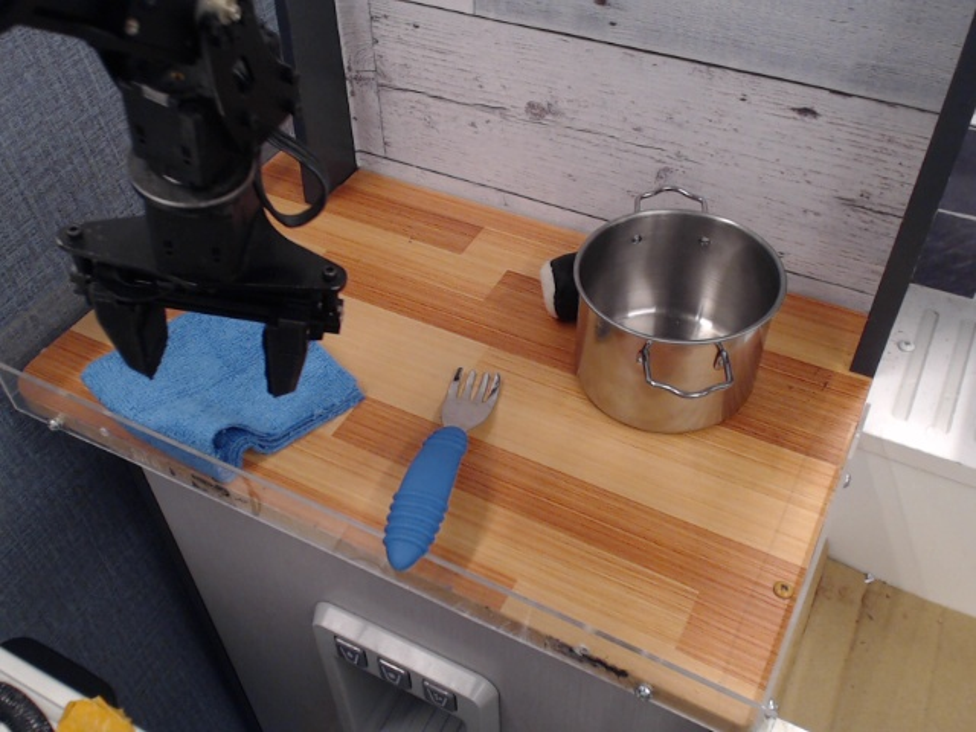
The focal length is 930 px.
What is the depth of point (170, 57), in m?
0.236
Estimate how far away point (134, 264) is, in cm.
33.1
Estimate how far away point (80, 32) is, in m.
0.210
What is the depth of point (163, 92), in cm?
27.0
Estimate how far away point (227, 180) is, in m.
0.299
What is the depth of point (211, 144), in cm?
28.2
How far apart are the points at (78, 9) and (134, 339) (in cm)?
17.3
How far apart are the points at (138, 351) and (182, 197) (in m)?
0.096
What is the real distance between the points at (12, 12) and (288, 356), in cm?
19.3
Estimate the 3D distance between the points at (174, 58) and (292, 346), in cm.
13.6
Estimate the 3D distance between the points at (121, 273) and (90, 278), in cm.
1.5
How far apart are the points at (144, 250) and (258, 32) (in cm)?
10.5
